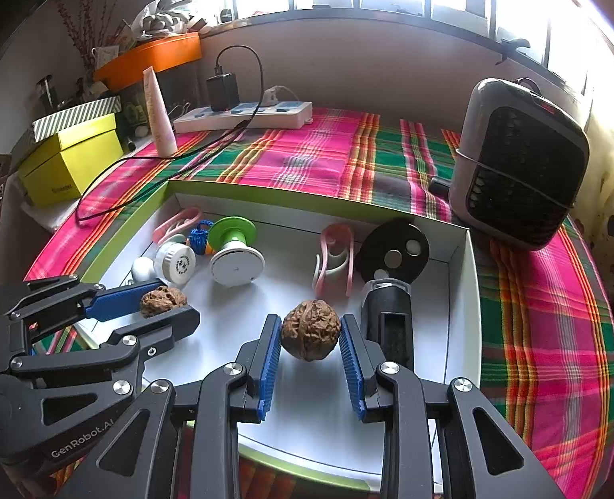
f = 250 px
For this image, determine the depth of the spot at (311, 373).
The spot at (311, 373) has a depth from the camera of 4.6 inches.
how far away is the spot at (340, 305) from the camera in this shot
In camera coordinates, the spot at (340, 305) has a depth of 5.6 inches.
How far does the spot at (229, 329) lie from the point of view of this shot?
Looking through the camera, the spot at (229, 329) is about 5.3 inches away.
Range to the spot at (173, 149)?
The camera's distance to the spot at (173, 149) comes out to 12.3 inches.
